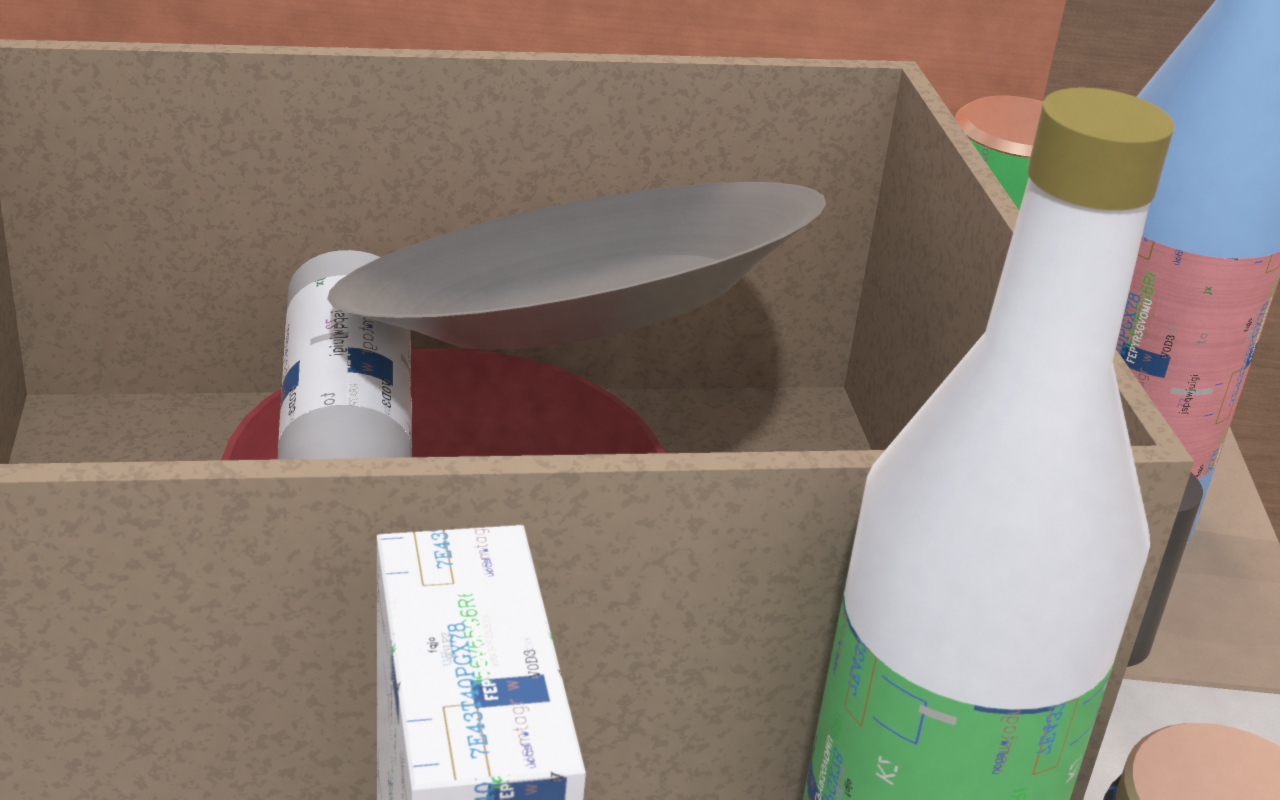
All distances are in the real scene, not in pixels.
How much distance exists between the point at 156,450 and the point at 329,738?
267mm

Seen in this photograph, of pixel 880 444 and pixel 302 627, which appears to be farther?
pixel 880 444

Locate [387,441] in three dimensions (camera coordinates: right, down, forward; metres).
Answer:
(-0.093, 0.015, 0.627)

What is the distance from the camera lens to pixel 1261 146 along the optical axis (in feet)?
2.103

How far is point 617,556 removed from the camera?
1.623ft

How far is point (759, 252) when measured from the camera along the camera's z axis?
583 millimetres

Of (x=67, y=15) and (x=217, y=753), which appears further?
(x=67, y=15)

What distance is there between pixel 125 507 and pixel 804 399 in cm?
42.5

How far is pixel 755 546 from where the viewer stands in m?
0.500

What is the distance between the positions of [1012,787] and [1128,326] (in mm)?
284

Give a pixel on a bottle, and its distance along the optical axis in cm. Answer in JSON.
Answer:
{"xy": [1006, 506], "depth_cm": 42.0}

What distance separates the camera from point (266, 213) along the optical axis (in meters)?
0.738

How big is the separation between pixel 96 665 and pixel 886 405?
0.395 meters

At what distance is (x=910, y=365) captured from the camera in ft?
2.415

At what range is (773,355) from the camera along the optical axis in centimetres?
81.9

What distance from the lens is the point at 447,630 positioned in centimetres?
40.2

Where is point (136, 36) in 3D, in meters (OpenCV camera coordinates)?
(-0.360, -0.260, 1.215)

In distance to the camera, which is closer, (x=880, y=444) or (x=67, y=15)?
(x=880, y=444)
